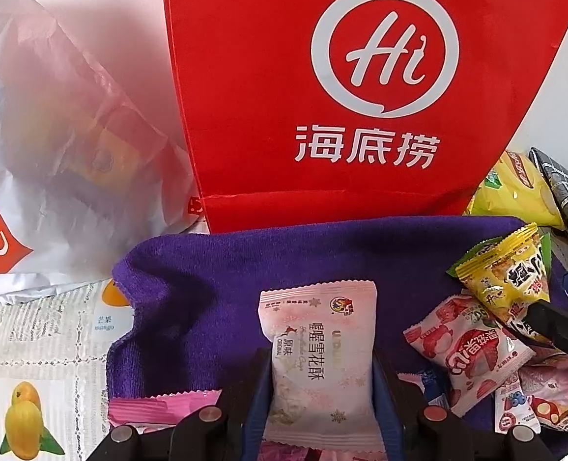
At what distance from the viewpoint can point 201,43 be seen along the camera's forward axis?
126 mm

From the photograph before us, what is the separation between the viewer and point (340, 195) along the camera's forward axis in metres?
0.212

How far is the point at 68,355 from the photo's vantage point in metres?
0.172

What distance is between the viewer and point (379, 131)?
174 millimetres

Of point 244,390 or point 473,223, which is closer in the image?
point 244,390

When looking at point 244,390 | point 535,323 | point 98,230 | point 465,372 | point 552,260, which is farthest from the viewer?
point 552,260

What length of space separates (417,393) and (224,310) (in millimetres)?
147

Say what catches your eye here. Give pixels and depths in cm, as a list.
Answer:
- pale pink snack packet (321,356): 10.3 cm
- red bag (364,87): 15.2 cm
- purple towel (227,273): 20.7 cm

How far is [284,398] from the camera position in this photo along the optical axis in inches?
3.78

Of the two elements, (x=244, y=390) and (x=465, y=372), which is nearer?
(x=244, y=390)

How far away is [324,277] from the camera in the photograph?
214 mm

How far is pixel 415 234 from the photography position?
0.714 ft

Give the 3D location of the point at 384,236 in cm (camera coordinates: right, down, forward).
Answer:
(7.4, 0.3, 21.5)

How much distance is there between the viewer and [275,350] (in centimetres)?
10.7

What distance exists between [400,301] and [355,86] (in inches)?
5.88

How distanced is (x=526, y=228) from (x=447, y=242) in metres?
0.073

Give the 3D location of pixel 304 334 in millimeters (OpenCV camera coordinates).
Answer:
(8, 40, 110)

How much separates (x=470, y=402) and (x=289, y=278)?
0.151 metres
